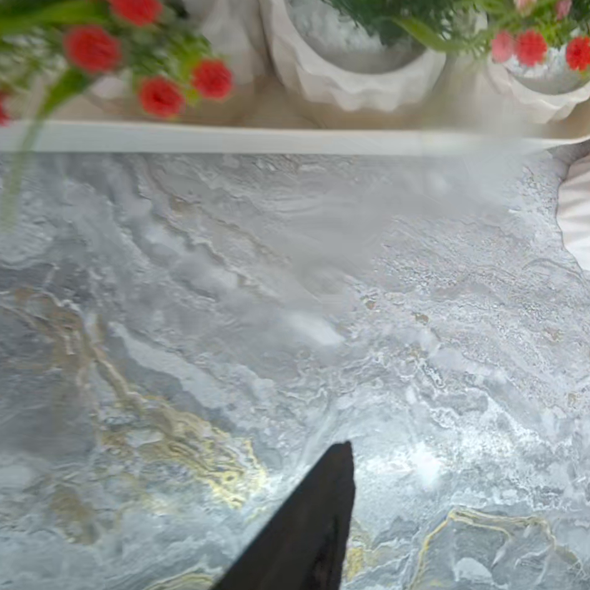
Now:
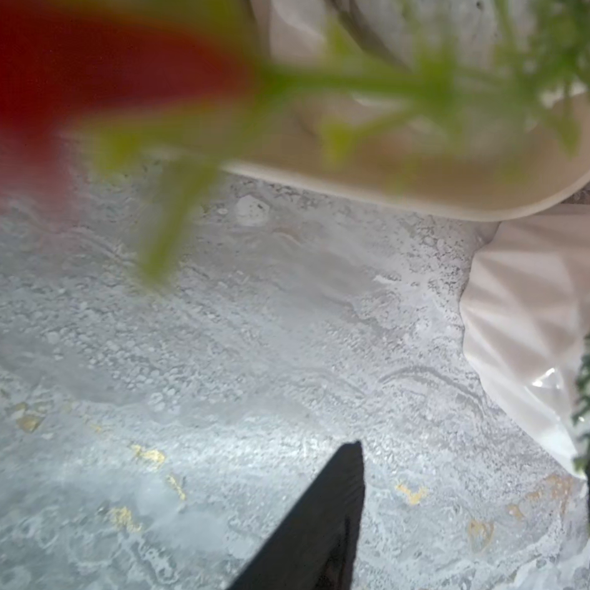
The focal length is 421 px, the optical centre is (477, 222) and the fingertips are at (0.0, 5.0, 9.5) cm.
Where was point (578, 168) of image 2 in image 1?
out of view
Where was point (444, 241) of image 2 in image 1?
[540, 184]
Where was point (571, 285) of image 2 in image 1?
out of view
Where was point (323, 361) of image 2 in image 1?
[491, 261]
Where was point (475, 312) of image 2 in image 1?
[568, 215]
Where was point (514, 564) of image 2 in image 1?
out of view
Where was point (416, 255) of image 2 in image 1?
[527, 194]
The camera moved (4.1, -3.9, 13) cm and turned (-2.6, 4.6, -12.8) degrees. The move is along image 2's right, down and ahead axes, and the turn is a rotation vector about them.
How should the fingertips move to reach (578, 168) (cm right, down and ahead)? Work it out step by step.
Match in image 1: out of view, so can't triangulate
Estimated depth ≈ 10.8 cm
Right of the camera = (x - centre x) × depth / focal length = (578 - 477) × 10.8 / 421 = 2.6 cm
Down from the camera = (y - centre y) × depth / focal length = (168 - 222) × 10.8 / 421 = -1.4 cm
From the fingertips = (right, down, depth) - fingertips = (2.6, -1.4, 10.8) - (0.0, 5.0, 9.5) = (2.6, -6.4, 1.3) cm
Between the fingers? no
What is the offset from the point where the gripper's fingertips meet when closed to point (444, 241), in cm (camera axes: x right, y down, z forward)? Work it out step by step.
Match in image 1: (540, 184)
Lens distortion: small
Without the rotation = (540, 184) rotated by (2.6, -4.6, 12.8) degrees = (515, 176)
Disparity in x = 515 - 444 = 71 px
Pixels from centre = 515 - 477 = 38 px
Depth = (focal length × move right - pixels from centre × move ahead) / disparity = (421 × 4.1 - 38 × 13) / 71 = (1726.1 - 494) / 71 = 1232.1 / 71 = 17.4 cm
Right of the camera = (x - centre x) × depth / focal length = (444 - 477) × 17.4 / 421 = -1.4 cm
Down from the camera = (y - centre y) × depth / focal length = (241 - 222) × 17.4 / 421 = 0.8 cm
From the fingertips = (right, down, depth) - fingertips = (-1.4, 0.8, 17.4) - (0.0, 5.0, 9.5) = (-1.4, -4.2, 7.9) cm
Between the fingers? no
